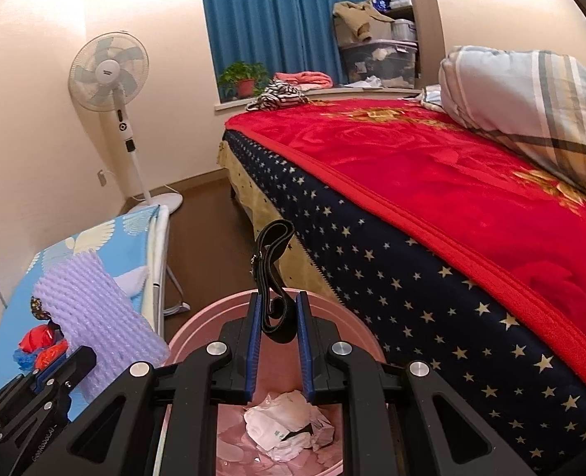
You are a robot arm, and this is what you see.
For the log: distance between point (167,392) and point (180,245)? [millimetres] No need to be exact.
1105
How far off is point (327,191) from point (302,270)? [millimetres] No need to be exact.
157
distance point (123,168) and point (323,129)
[millimetres] No need to be exact.
1430
What distance separates point (302,270) from the camera? [millimetres] No need to be exact.
406
Say whether point (167,392) sits closer to the lens than point (327,191) does. Return a boolean.
True
How far does point (180,245) lie from the point of view of this shot? [millimetres] No need to be exact.
1060
Depth check: which is nearer the camera, point (123,168) or point (292,379)?
point (292,379)
Camera-to-point (323,129) range? [millimetres] No need to be exact.
478
